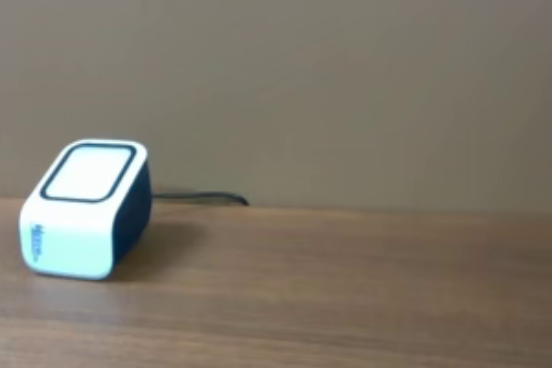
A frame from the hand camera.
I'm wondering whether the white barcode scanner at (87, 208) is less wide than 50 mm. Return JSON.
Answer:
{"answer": false}
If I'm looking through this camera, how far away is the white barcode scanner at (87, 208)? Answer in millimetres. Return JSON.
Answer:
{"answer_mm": 500}
